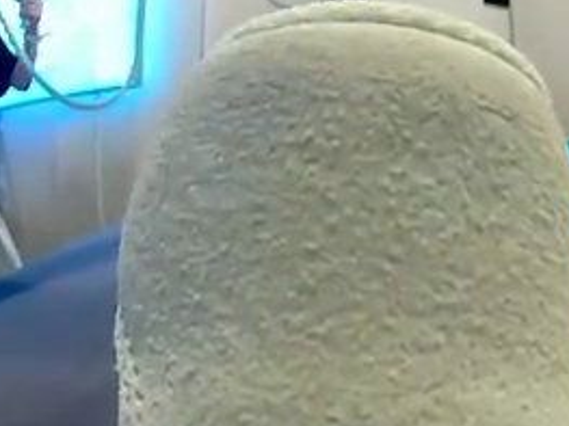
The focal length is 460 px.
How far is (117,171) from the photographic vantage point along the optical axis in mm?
1995

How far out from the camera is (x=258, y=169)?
0.057m

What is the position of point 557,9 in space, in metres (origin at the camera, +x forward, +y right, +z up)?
(1.597, 1.135, 0.948)

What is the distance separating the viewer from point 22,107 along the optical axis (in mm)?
1977

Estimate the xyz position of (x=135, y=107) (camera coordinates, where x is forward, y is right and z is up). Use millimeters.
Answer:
(1967, -681, 494)

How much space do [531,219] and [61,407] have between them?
8.69 inches

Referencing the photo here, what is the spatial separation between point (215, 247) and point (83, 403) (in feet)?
0.624

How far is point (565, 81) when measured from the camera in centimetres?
163.0

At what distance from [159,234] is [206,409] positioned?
0.94 inches

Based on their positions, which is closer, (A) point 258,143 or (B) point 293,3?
(A) point 258,143

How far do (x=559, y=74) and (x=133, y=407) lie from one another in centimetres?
207.6

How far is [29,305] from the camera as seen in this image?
1.134 feet

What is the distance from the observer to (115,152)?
1986 mm

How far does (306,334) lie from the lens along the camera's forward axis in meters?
0.050

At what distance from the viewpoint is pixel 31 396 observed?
200 millimetres

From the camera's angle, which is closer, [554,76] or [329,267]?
[329,267]

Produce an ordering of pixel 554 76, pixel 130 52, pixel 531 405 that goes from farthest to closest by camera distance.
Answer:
pixel 130 52 → pixel 554 76 → pixel 531 405

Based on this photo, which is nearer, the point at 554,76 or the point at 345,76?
the point at 345,76

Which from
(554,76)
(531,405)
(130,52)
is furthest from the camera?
(130,52)

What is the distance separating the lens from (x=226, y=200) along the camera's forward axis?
58 mm

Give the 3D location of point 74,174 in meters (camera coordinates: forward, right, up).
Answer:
(2.001, -0.995, 0.211)

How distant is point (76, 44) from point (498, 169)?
2.225m

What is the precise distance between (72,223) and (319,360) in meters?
2.226
